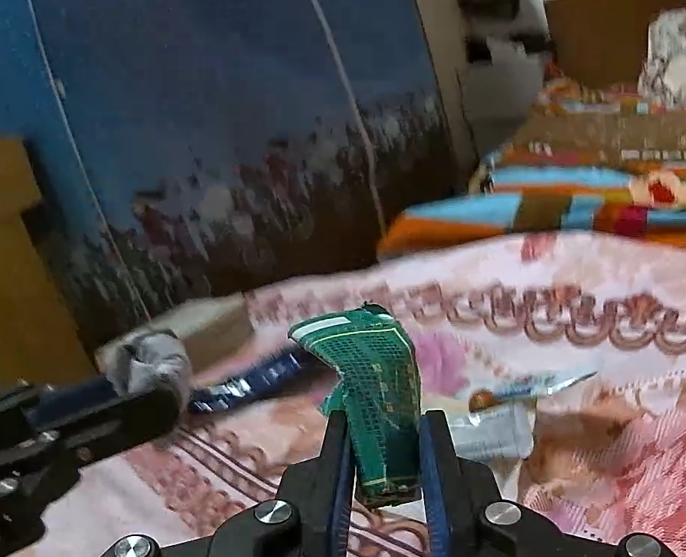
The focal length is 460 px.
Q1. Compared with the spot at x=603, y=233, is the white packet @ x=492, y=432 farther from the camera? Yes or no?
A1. no

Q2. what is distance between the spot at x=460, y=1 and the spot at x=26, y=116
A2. About 224.8 centimeters, straight-line.

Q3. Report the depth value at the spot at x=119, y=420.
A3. 13.5 centimeters.

